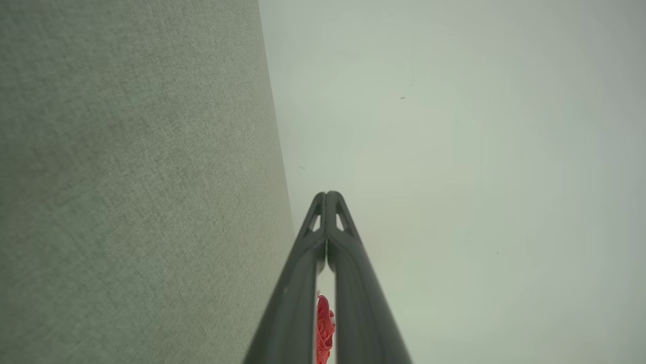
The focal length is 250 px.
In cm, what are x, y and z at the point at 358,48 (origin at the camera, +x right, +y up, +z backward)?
(5.2, 22.8, -38.2)

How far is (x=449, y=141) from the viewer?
417 mm

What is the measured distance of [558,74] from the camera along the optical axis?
323mm

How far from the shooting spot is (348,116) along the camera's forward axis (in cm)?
44.4

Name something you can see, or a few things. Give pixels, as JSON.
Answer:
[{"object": "garment", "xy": [324, 328]}]

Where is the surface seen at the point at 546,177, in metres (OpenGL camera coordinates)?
(0.351, 0.026, -0.377)

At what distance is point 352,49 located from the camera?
384 millimetres

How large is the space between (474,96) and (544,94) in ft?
0.301

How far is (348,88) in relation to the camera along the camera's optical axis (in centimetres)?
42.4

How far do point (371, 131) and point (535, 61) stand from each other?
0.812ft

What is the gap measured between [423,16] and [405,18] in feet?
0.083

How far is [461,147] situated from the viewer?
0.419 metres

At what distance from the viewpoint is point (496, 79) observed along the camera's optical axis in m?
0.348

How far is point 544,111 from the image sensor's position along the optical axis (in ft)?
1.122
